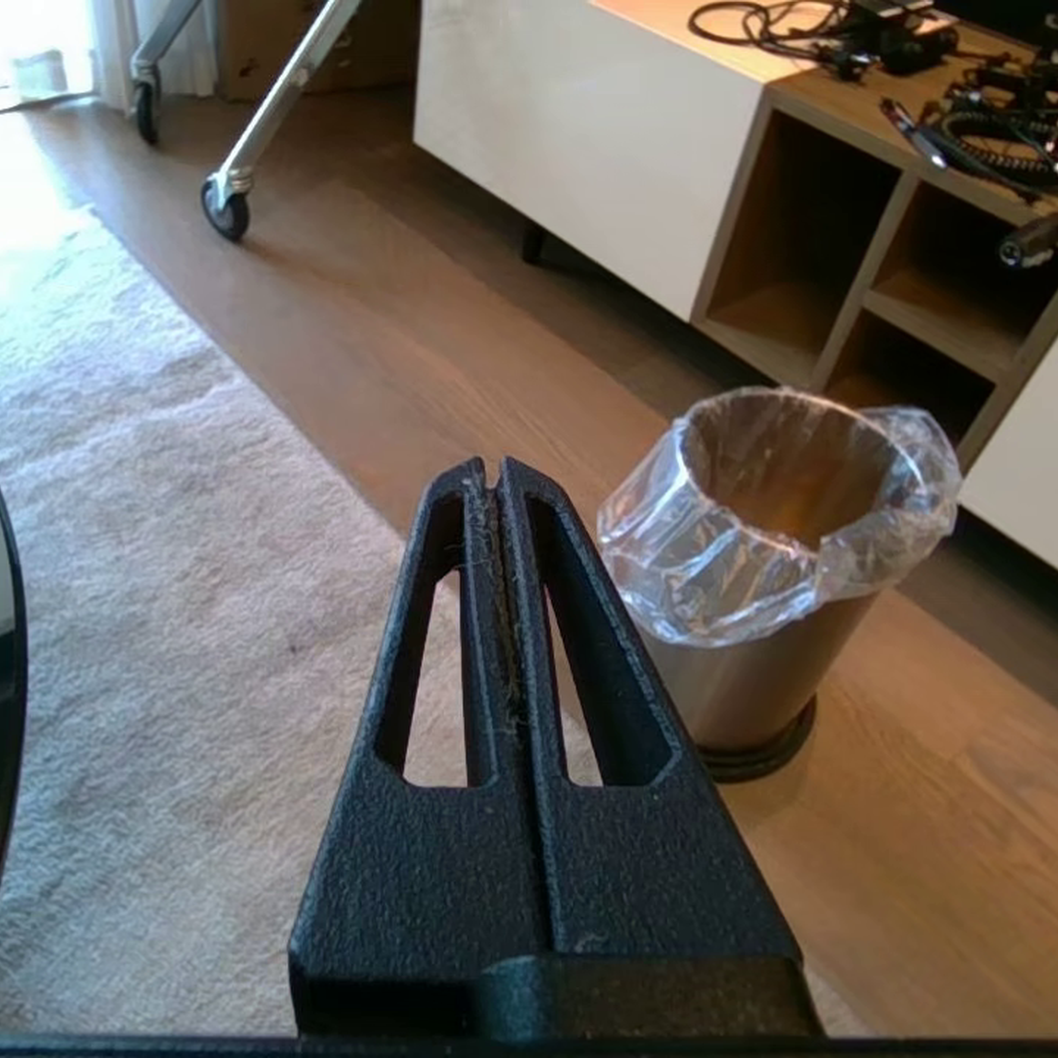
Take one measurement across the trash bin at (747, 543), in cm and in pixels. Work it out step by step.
True size ≈ 21.4 cm
Endpoints: (638, 467), (858, 621)
Apparent size = √((858 - 638)² + (621 - 467)²) = 269 px
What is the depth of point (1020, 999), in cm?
78.7
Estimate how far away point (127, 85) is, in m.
1.821
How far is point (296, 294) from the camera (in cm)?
141.8
